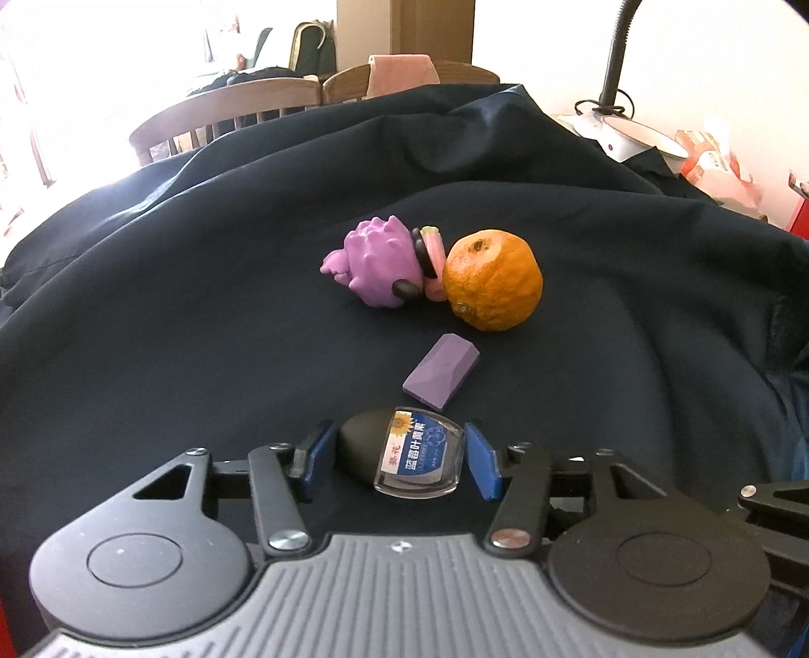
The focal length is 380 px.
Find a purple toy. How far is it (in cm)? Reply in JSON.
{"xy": [377, 263], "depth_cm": 19.1}
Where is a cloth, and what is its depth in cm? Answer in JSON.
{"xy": [394, 74], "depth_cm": 70.5}
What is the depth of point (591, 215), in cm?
23.5
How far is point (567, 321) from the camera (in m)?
0.206
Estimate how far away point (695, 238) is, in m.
0.210
